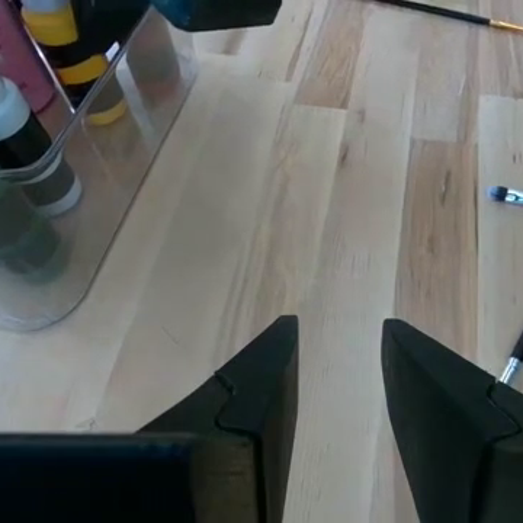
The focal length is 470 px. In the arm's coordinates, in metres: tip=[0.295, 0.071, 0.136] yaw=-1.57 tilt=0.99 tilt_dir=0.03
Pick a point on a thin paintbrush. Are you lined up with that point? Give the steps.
Thin paintbrush: pixel (507, 195)
Where the gripper would land if lowered vertically: (339, 475)
Gap right in the image ≈ 0.107 m
Gap up in the image ≈ 0.149 m
Image right, in the arm's axes = (cos(yaw), sin(yaw)) = (cos(-1.57), sin(-1.57)) = (0.001, -1.000)
Image up, in the arm's axes = (-sin(yaw), cos(yaw)) = (1.000, 0.001)
Move = gap right × image right + gap up × image up = 0.107 × (0.001, -1.000) + 0.149 × (1.000, 0.001) = (0.149, -0.107) m
New position = tip + move = (0.295, 0.071) + (0.149, -0.107) = (0.444, -0.036) m
Length of the move = √(0.149² + (-0.107)²) = 0.183 m
Lined up (within 0.02 m)? 0.183 ≥ 0.02, so no
